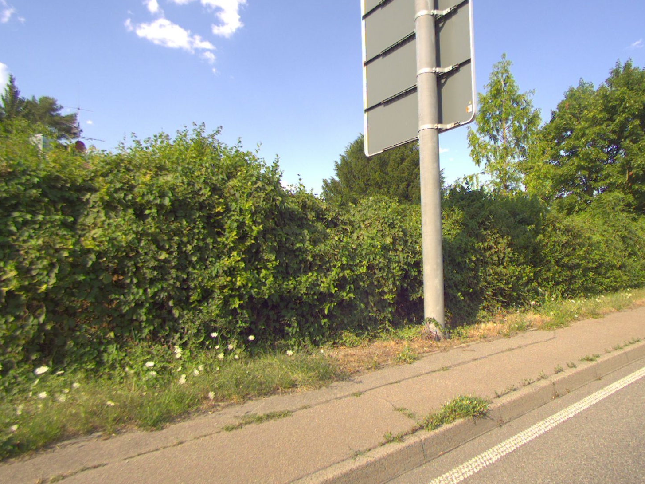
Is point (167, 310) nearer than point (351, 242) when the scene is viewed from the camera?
Yes

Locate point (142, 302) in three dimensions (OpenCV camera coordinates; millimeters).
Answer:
(-1829, 596, 4664)

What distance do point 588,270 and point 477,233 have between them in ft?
15.8

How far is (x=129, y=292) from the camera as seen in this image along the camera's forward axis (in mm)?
4607

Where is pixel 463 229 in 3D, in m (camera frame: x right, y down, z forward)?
(2.53, -0.21, 7.76)

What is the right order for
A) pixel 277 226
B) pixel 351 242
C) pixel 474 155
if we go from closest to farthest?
pixel 277 226
pixel 351 242
pixel 474 155

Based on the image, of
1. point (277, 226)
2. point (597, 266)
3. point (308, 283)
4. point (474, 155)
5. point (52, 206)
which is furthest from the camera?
point (474, 155)

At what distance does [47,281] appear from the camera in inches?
164

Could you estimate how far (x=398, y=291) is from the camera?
7178 mm

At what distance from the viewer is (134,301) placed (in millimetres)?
4559

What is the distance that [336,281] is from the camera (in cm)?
583

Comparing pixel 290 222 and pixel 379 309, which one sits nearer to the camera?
pixel 290 222

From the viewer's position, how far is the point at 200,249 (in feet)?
16.7

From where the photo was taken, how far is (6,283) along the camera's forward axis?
4046 millimetres

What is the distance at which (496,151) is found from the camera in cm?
1826

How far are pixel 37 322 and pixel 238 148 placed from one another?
3542mm

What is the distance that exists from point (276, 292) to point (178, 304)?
109 cm

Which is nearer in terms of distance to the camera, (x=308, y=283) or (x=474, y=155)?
(x=308, y=283)

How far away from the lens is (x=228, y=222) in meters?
5.13

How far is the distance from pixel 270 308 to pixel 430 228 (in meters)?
2.56

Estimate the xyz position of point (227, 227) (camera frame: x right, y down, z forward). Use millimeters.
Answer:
(-1073, -158, 5133)

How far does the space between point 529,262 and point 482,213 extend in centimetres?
199

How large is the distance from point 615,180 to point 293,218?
20.4 m
